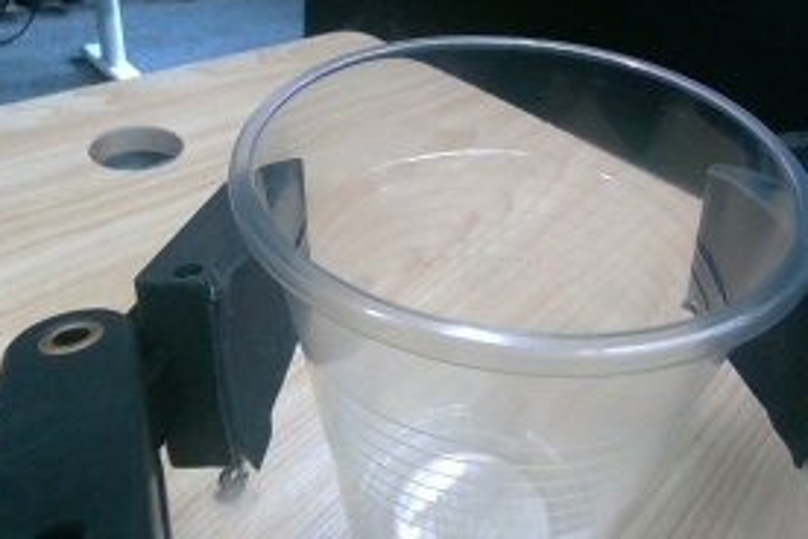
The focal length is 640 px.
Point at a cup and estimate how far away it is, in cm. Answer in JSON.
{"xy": [563, 238], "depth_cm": 14.0}
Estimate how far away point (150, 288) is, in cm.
7.0
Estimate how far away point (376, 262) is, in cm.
13.2
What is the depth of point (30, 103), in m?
0.390
